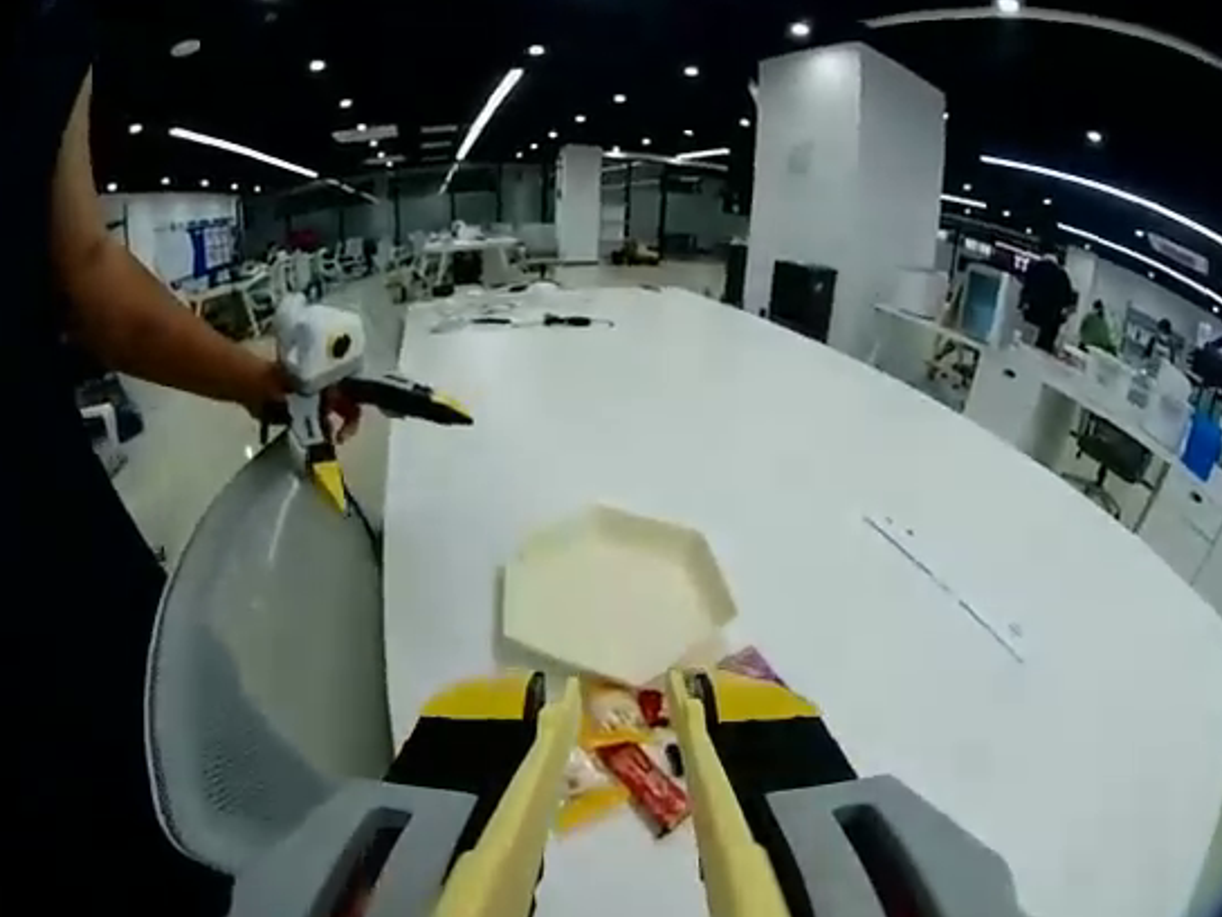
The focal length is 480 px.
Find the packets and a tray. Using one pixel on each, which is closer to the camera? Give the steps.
Packets: pixel (632, 774), depth ≈ 27.4 cm
Tray: pixel (614, 589), depth ≈ 44.7 cm
Comparison: 27.4 < 44.7
Closer: packets
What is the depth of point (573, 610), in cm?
42.1
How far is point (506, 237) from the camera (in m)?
5.65
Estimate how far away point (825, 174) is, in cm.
245.3
